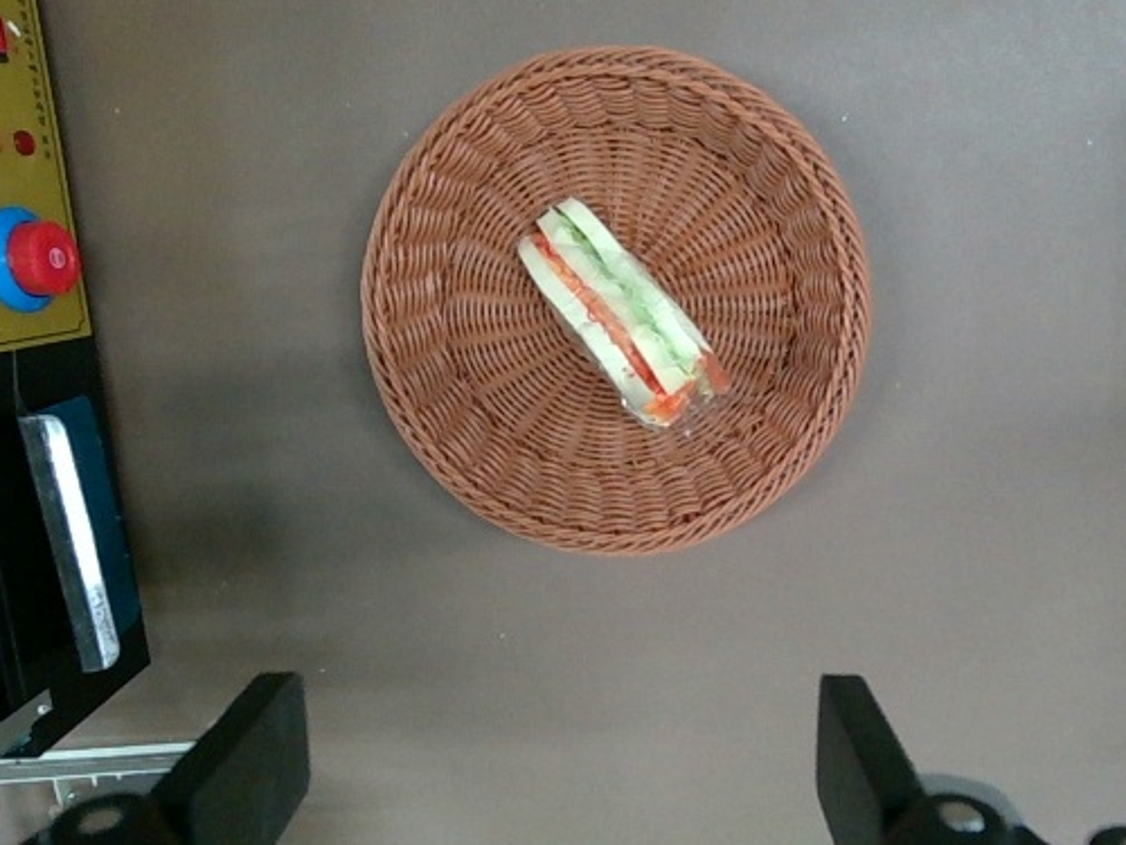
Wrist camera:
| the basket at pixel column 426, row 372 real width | 29.3 centimeters |
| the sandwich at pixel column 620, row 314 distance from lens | 46.0 centimeters |
